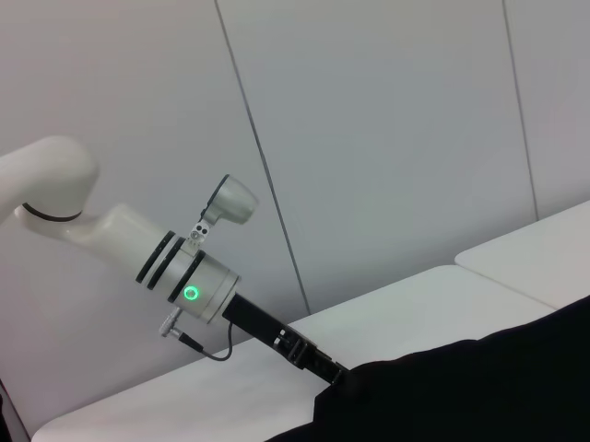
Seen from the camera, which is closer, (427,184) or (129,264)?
(129,264)

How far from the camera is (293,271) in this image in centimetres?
81.7

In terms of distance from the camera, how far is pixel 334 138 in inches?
30.69

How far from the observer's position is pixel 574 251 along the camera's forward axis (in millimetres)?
717

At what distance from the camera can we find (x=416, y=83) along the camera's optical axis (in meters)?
0.785

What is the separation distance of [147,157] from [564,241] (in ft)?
1.851

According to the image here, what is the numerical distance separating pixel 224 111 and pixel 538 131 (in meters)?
0.469

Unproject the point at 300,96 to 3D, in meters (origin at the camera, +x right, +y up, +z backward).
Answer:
(-0.001, 0.171, -0.755)

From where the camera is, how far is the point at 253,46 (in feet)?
2.380

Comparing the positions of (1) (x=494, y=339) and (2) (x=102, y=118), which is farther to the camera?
(2) (x=102, y=118)

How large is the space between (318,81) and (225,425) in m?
0.449

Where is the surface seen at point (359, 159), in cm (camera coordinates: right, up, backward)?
(8.3, 9.0, -79.5)

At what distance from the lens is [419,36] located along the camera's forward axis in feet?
2.523

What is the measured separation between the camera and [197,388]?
2.193 feet

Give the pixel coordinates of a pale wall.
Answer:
(387, 138)

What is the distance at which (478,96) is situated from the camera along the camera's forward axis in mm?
809

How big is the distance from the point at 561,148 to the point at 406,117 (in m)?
0.260

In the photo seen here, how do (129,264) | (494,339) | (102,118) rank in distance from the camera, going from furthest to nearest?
(102,118), (494,339), (129,264)
